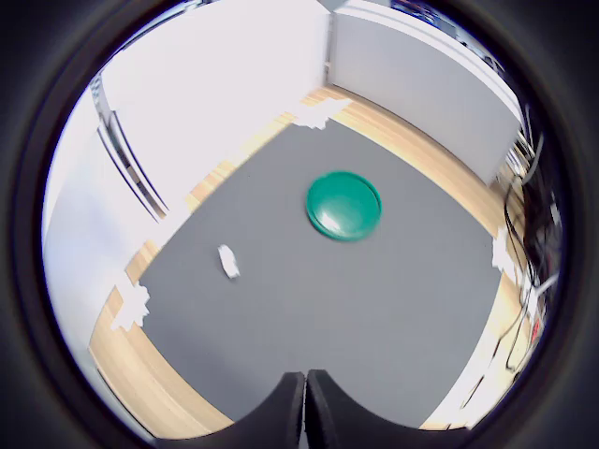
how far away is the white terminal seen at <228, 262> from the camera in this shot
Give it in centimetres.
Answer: 24.9
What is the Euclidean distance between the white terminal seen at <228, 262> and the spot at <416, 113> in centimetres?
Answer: 35.2
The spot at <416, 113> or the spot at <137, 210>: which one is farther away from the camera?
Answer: spot at <416, 113>
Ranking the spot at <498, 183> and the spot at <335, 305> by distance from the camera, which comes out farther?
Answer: spot at <498, 183>
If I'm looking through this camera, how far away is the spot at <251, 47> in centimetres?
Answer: 21.3
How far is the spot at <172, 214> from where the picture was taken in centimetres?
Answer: 29.4
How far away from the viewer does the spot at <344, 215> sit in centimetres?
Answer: 29.1
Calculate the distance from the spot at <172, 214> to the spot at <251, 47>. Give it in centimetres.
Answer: 23.1
